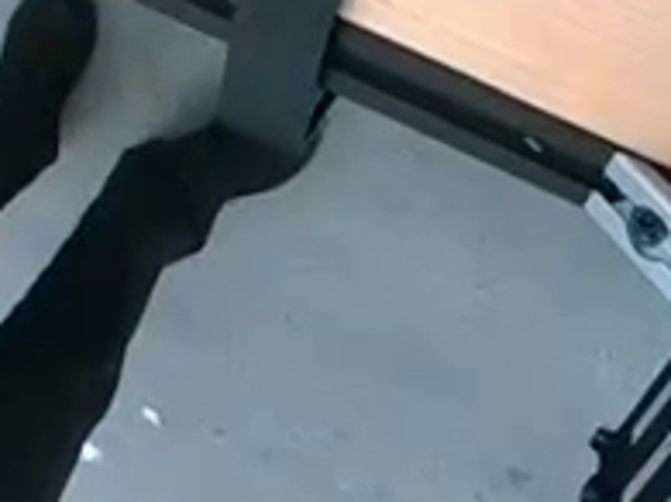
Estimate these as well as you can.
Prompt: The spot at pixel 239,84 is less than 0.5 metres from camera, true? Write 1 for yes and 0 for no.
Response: 1

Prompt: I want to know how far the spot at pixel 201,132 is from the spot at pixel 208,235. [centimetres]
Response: Close to 12.2 centimetres.

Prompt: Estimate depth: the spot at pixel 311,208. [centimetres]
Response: About 136.2 centimetres from the camera.

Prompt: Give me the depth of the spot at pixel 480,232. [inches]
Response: 51.7 inches.

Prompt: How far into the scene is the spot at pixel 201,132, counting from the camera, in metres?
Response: 1.344 metres.

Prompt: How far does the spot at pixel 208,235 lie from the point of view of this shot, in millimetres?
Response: The camera is 1346 millimetres from the spot at pixel 208,235.

